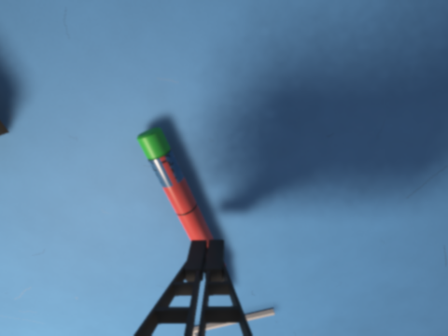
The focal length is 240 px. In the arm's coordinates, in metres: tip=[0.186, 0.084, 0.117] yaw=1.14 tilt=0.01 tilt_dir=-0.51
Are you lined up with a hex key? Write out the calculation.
Hex key: pixel (248, 315)
Going straight down, the gripper lands at: (211, 220)
Error right in the image ~ 0.025 m
Error up in the image ~ -0.092 m
Image right, in the arm's axes = (cos(yaw), sin(yaw)) = (cos(1.14), sin(1.14)) = (0.418, 0.909)
Image up, in the arm's axes = (-sin(yaw), cos(yaw)) = (-0.909, 0.418)
Move = error right * image right + error up * image up = 0.025 * (0.418, 0.909) + (-0.092) * (-0.909, 0.418) = (0.094, -0.016) m
New position = tip + move = (0.186, 0.084) + (0.094, -0.016) = (0.280, 0.068) m
Length of the move = sqrt(0.094**2 + (-0.016)**2) = 0.095 m
Lined up (within 0.02 m)? 0.095 >= 0.02, so no
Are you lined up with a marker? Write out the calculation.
Marker: pixel (173, 183)
Going straight down, the gripper lands at: (211, 220)
Error right in the image ~ -0.016 m
Error up in the image ~ 0.035 m
Image right, in the arm's axes = (cos(yaw), sin(yaw)) = (cos(1.14), sin(1.14)) = (0.418, 0.909)
Image up, in the arm's axes = (-sin(yaw), cos(yaw)) = (-0.909, 0.418)
Move = error right * image right + error up * image up = -0.016 * (0.418, 0.909) + 0.035 * (-0.909, 0.418) = (-0.039, 0.000) m
New position = tip + move = (0.186, 0.084) + (-0.039, 0.000) = (0.147, 0.084) m
Length of the move = sqrt((-0.039)**2 + 0.000**2) = 0.039 m
Lined up (within 0.02 m)? 0.039 >= 0.02, so no
